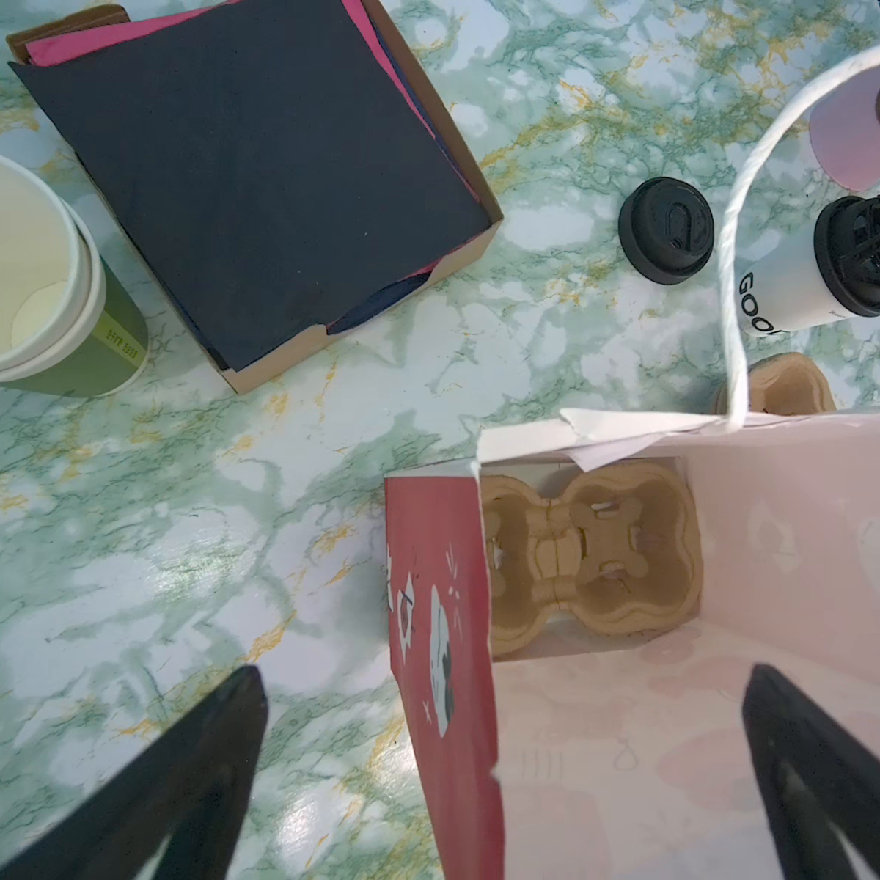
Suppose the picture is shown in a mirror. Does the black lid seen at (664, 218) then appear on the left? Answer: yes
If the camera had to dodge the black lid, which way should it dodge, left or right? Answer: left
